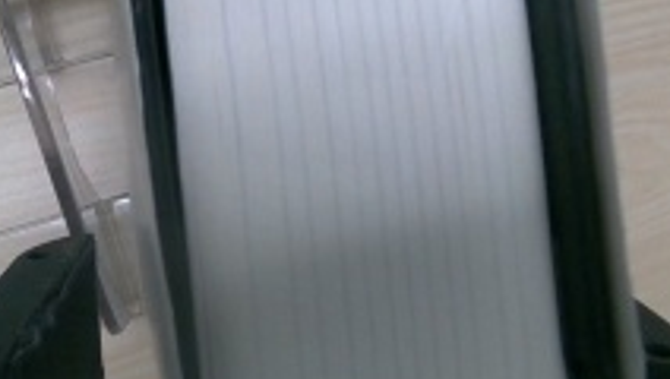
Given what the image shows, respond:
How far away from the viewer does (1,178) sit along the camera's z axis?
24.4 cm

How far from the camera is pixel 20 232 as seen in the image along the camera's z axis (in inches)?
9.61

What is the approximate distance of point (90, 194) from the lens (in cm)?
25.4

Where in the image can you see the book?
(361, 178)

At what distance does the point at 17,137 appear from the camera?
0.812 feet

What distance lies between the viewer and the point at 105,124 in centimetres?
25.8

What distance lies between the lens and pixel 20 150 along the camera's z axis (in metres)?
0.247

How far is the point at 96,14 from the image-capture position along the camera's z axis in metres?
0.262

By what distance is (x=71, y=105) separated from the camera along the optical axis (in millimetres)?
255

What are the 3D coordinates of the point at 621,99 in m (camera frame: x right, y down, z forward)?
(0.120, -0.038, 0.319)
